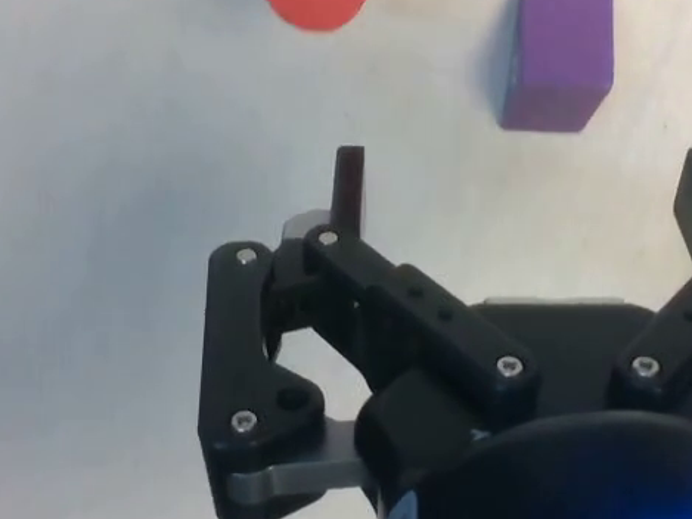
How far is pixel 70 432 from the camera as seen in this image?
0.414 metres

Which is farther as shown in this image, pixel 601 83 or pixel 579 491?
pixel 601 83

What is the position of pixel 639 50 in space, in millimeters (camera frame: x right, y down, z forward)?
(99, -71, 305)

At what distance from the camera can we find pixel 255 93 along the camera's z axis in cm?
31.9

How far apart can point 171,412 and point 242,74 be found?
6.49 inches

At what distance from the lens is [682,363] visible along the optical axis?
0.131 meters

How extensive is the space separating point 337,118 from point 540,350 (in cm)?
19.3

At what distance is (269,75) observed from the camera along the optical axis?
315 mm

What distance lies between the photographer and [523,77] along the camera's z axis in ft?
0.919

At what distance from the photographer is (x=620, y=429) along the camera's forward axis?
0.376 ft

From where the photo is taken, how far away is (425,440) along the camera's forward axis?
13.1cm

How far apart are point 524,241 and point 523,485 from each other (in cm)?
24.4

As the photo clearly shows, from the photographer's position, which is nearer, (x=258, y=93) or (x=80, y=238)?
(x=258, y=93)

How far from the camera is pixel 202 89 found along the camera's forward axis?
0.319 m

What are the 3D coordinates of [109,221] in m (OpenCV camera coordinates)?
(-0.090, -0.014, 0.351)

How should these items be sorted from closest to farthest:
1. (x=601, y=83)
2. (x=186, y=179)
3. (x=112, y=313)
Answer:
(x=601, y=83)
(x=186, y=179)
(x=112, y=313)

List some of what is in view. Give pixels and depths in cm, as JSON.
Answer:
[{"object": "purple triangular block", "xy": [556, 46], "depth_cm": 28.1}]

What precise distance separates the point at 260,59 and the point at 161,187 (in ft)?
0.211
